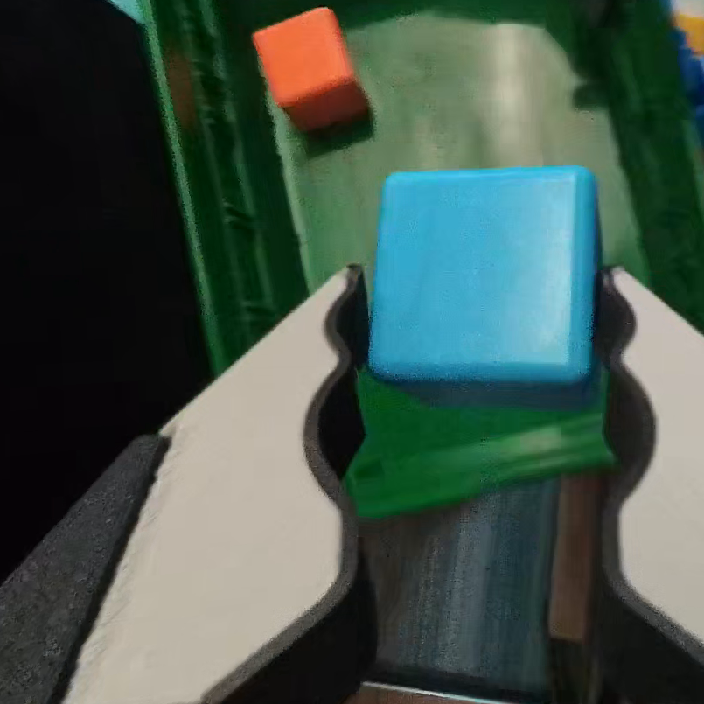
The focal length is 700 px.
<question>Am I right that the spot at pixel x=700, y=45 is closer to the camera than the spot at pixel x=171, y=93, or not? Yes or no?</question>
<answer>no</answer>
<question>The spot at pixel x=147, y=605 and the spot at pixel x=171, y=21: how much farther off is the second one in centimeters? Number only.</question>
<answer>26.7</answer>
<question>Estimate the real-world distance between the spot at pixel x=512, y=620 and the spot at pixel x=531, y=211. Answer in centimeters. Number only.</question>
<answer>135.7</answer>
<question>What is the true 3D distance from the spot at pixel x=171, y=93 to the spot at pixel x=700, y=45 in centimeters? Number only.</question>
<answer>47.4</answer>
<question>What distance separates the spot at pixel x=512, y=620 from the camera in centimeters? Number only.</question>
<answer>133.2</answer>
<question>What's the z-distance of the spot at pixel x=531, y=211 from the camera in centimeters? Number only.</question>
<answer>12.6</answer>
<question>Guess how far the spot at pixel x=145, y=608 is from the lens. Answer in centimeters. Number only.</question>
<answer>7.5</answer>
